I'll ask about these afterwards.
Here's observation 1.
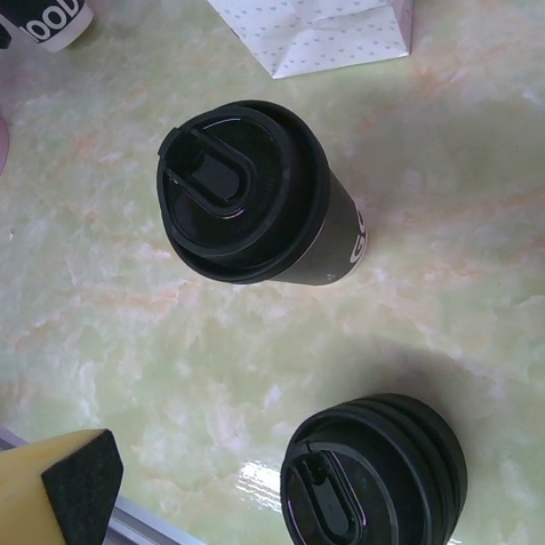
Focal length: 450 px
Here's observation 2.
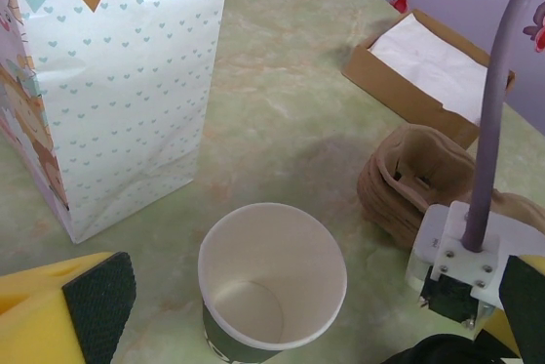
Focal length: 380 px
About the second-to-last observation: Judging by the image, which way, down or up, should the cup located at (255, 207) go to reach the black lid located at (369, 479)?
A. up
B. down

B.

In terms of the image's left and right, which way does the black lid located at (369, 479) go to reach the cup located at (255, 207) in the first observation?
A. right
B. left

B.

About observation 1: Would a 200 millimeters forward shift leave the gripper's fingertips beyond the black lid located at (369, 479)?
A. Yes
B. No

A.

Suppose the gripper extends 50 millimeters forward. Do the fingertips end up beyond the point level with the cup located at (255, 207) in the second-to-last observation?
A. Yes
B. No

B.

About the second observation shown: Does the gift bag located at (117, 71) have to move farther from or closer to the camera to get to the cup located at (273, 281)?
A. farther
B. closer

A.

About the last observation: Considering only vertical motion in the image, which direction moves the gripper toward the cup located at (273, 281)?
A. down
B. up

A.

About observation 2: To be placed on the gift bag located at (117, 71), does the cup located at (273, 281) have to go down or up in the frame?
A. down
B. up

B.

